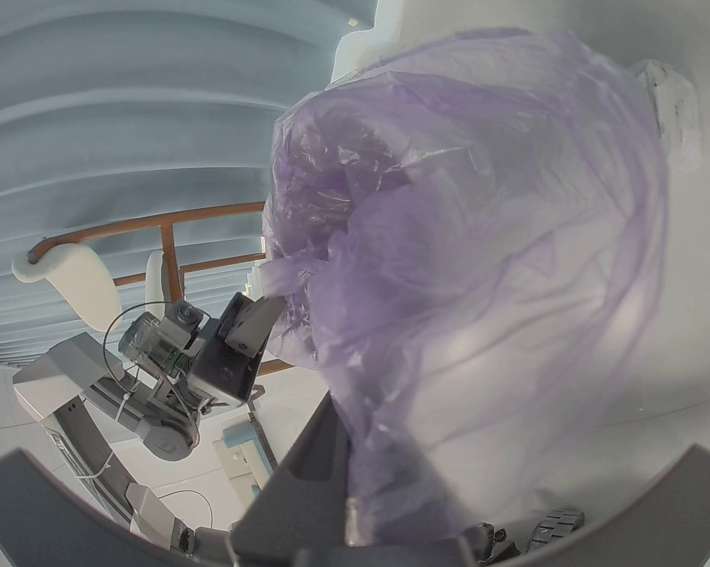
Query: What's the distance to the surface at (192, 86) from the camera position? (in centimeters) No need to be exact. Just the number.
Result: 30
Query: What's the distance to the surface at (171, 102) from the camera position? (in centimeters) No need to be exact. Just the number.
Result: 36
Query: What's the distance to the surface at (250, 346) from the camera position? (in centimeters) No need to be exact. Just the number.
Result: 18
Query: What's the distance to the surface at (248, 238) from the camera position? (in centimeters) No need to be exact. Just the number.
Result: 96
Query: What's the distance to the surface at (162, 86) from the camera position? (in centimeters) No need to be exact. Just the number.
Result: 27
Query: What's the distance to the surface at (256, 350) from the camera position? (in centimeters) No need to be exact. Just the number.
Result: 18
